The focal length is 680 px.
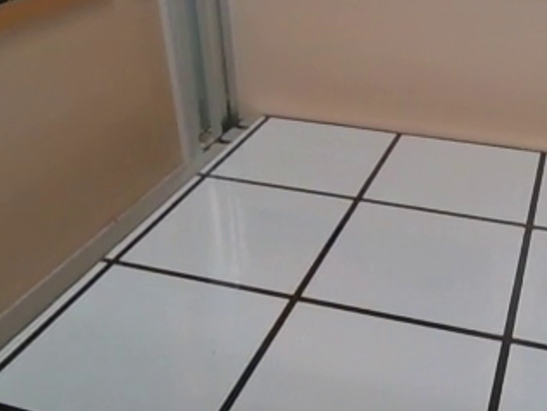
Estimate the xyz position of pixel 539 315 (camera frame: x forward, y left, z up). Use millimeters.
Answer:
(297, -122, -50)

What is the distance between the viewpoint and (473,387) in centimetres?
26.2

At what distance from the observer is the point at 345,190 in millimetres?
412

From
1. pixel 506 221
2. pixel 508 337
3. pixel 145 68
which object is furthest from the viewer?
pixel 145 68

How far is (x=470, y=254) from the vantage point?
1.128 ft

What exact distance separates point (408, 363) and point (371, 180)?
166 millimetres

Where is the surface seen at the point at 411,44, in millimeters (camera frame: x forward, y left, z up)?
(488, -99, 114)

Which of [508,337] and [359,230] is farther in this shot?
[359,230]

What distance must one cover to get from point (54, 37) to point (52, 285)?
147 millimetres

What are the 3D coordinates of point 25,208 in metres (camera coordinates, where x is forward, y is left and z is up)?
(0.402, 0.137, -0.002)

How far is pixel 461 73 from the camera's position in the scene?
0.48m

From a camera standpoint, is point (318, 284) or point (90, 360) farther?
point (318, 284)

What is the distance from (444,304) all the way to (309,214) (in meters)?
0.11

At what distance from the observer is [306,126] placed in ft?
1.64

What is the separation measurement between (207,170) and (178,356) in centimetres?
17.8

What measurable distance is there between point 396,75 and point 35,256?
0.27 meters

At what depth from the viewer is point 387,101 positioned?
51.3 cm

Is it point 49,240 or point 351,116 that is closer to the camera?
point 49,240

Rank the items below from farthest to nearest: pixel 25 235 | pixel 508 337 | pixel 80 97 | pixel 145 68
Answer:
pixel 145 68
pixel 80 97
pixel 25 235
pixel 508 337

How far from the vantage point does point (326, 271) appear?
0.34 meters

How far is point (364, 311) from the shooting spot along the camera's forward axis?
0.31 m

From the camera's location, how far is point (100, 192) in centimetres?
46.0

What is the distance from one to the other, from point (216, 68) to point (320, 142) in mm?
120
